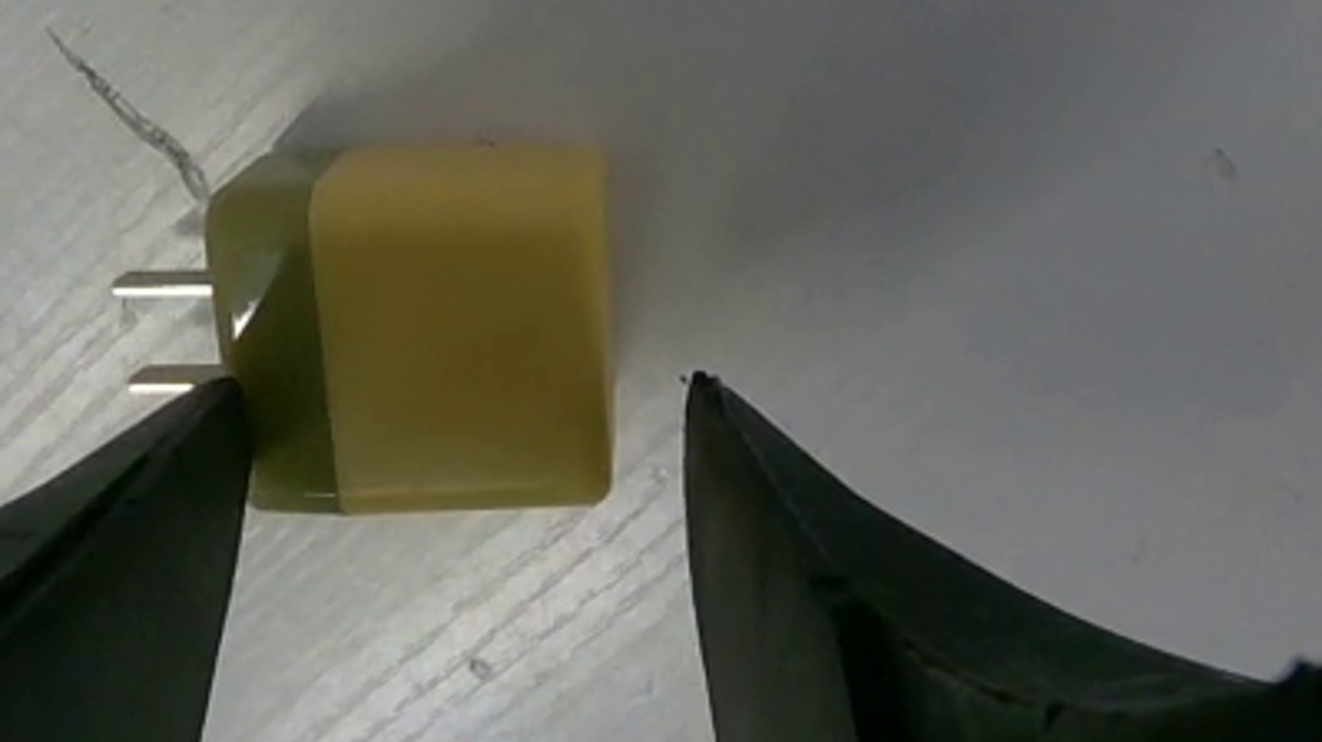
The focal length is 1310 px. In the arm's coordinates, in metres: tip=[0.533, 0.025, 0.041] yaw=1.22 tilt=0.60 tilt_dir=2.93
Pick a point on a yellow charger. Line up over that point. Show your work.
Yellow charger: pixel (409, 299)
Spot straight below the gripper: (460, 413)
Error right in the image ≈ -0.005 m
Error up in the image ≈ 0.015 m
Image right, in the arm's axes = (cos(yaw), sin(yaw)) = (cos(1.22), sin(1.22)) = (0.344, 0.939)
Image up, in the arm's axes = (-sin(yaw), cos(yaw)) = (-0.939, 0.344)
Move = error right × image right + error up × image up = -0.005 × (0.344, 0.939) + 0.015 × (-0.939, 0.344) = (-0.016, 0.000) m
Goal = tip + move = (0.533, 0.025) + (-0.016, 0.000) = (0.517, 0.025) m
Distance to move = √((-0.016)² + 0.000²) = 0.016 m
Lined up before the move (within 0.02 m)? 0.016 < 0.02, so yes
